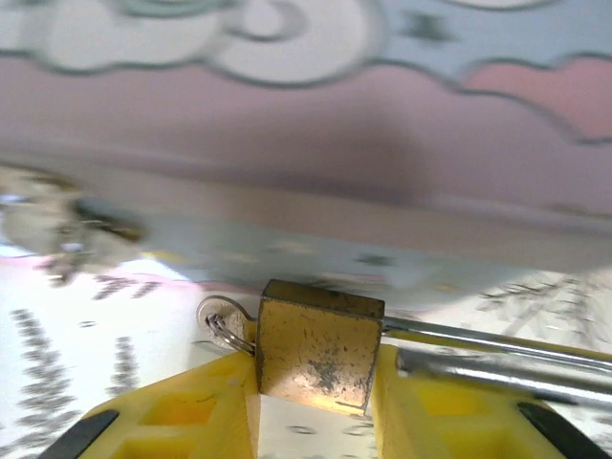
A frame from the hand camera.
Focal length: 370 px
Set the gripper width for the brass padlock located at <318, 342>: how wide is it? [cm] approximately 2.8 cm
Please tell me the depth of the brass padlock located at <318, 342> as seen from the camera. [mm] approximately 83 mm
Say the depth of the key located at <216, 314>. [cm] approximately 10.0 cm
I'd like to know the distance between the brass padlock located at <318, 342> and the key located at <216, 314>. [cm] approximately 3.2 cm
